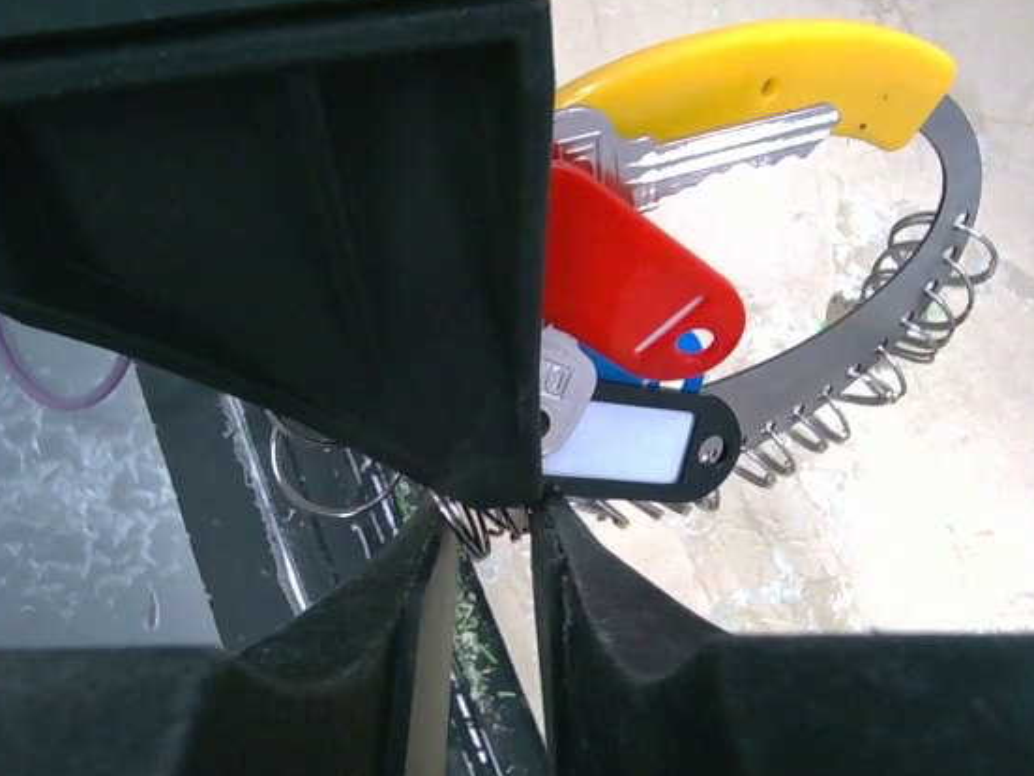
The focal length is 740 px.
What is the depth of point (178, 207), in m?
0.078
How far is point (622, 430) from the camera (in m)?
0.128
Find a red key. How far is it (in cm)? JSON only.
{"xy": [628, 291], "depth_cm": 10.3}
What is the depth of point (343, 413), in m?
0.101
